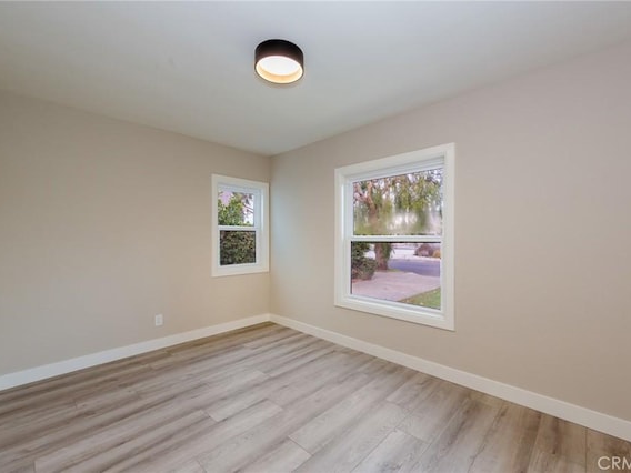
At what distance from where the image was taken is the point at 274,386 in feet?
8.34

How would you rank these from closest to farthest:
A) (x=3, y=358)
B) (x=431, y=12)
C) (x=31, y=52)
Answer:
(x=431, y=12)
(x=31, y=52)
(x=3, y=358)

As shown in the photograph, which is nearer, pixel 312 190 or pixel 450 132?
pixel 450 132

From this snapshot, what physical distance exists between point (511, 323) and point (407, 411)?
105 centimetres

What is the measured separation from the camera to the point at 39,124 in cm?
268

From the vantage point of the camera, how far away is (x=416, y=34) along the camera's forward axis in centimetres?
185

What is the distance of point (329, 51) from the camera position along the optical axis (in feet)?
6.58

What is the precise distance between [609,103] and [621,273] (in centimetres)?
109

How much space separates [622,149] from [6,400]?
4.73m

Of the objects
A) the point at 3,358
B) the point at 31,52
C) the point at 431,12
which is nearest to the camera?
the point at 431,12

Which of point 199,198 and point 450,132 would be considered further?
point 199,198

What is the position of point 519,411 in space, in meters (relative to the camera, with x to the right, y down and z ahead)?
(1.48, 1.27, 2.17)

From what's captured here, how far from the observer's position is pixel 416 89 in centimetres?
249

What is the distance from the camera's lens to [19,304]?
8.47 ft

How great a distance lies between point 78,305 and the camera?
2872 mm

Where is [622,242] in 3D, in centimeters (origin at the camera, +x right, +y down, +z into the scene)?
(193, 4, 189)

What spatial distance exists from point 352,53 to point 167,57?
1275 millimetres

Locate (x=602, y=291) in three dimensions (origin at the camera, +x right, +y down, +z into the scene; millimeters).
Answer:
(1871, 359, 1951)

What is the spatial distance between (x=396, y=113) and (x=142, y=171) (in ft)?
9.04

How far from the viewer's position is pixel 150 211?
10.9ft

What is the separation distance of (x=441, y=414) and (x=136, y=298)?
3.11 meters

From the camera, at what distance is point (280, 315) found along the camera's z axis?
4316mm

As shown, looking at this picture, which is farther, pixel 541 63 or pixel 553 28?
pixel 541 63
